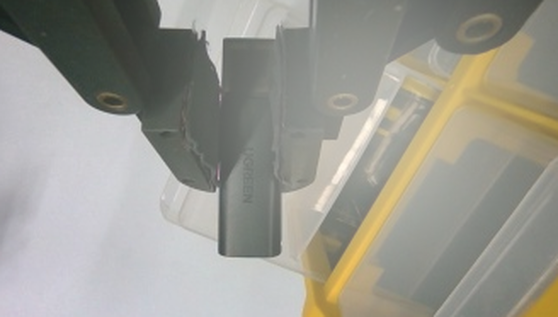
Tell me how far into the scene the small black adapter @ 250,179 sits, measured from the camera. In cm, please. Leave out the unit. 9.4
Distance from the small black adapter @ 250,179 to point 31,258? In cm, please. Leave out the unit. 30.3
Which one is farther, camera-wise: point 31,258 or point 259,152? point 31,258
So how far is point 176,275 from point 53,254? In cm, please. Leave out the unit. 10.2
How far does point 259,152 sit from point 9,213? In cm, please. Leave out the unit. 29.2
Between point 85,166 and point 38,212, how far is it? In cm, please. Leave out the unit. 5.9
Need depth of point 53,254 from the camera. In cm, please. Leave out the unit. 30.7
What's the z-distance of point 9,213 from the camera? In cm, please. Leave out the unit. 29.2
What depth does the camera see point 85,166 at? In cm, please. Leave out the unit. 28.2
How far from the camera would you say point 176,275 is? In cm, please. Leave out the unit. 31.9
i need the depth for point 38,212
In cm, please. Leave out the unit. 29.3
